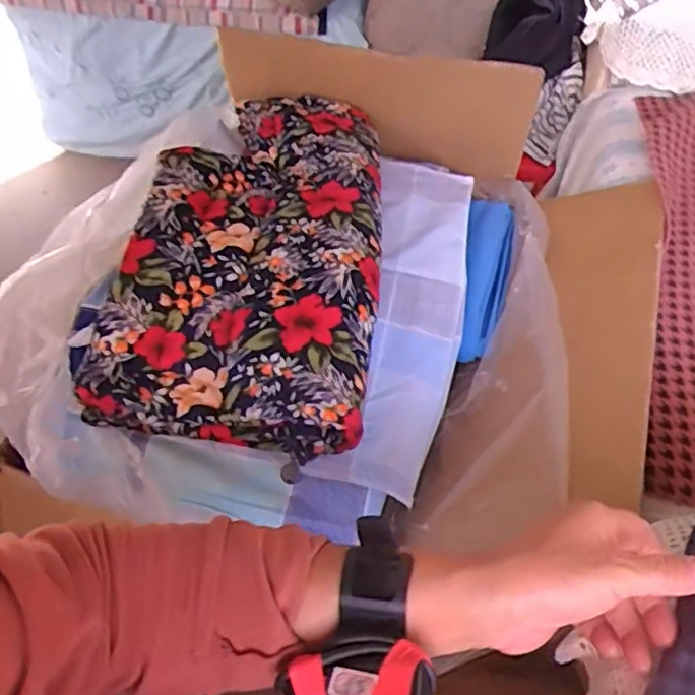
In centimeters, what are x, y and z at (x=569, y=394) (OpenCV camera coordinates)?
(20.0, 4.3, 61.0)

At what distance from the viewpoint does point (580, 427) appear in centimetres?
58.1

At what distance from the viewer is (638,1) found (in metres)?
0.911

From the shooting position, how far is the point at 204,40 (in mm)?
1218

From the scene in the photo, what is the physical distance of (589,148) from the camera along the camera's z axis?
3.055 ft

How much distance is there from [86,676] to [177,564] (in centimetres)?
6.6

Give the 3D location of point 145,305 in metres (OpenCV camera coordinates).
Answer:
(-0.164, -0.034, 0.552)

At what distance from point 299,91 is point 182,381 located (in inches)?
16.90

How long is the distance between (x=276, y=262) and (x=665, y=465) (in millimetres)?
376

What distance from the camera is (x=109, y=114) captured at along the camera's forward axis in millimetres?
1388

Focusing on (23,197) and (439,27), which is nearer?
(439,27)

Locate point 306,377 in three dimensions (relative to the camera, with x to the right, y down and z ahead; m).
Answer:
(-0.032, 0.023, 0.527)

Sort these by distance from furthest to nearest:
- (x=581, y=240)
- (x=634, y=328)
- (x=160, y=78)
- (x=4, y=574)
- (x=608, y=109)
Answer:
1. (x=160, y=78)
2. (x=608, y=109)
3. (x=581, y=240)
4. (x=634, y=328)
5. (x=4, y=574)

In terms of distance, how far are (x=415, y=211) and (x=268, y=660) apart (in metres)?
0.530

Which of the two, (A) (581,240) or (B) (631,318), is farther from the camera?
(A) (581,240)

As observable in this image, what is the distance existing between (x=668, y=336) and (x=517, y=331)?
0.465ft

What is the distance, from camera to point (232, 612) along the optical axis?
354 millimetres

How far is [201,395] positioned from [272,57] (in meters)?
0.411

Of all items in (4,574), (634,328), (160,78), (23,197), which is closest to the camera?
(4,574)

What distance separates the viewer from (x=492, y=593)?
34.7 centimetres

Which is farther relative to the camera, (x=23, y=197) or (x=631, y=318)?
(x=23, y=197)

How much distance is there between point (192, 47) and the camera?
123.1 cm

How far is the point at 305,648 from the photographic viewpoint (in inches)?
13.74
